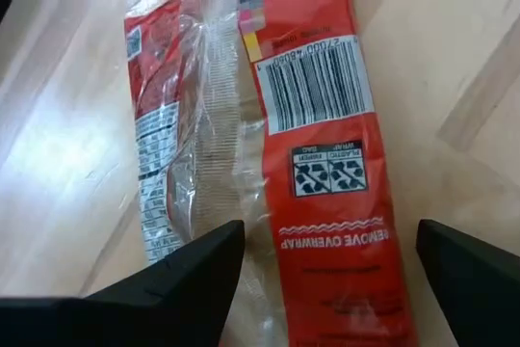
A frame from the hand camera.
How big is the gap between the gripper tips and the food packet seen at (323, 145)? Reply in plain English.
Measured at the fingertips, my distance to the food packet seen at (323, 145) is 32 mm.
